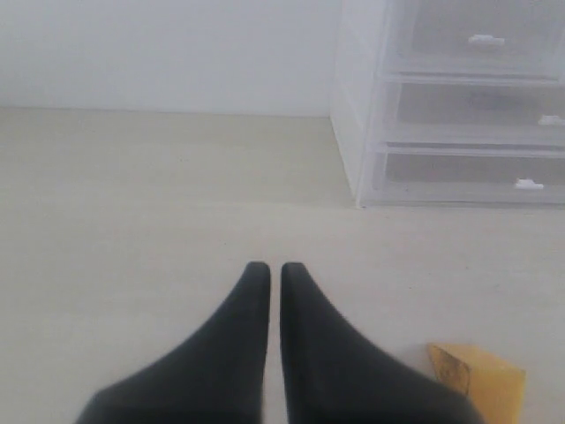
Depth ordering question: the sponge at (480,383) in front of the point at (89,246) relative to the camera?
yes
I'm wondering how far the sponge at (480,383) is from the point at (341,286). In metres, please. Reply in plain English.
distance from the point at (341,286) to the sponge at (480,383) is roughly 0.136 metres
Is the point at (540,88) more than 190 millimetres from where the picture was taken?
yes
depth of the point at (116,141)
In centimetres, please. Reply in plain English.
Seen from the camera, the point at (116,141) lies at a depth of 58.9 centimetres.
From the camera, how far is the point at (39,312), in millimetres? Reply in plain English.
The z-distance from the camera to the point at (39,312) is 342 millimetres.
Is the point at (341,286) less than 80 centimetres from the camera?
yes
